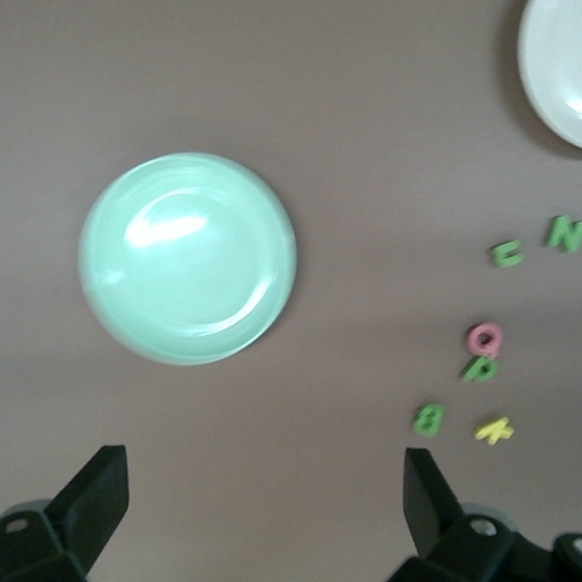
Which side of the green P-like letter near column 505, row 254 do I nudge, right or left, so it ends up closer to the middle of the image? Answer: right
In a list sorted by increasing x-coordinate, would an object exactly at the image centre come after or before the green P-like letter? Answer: before
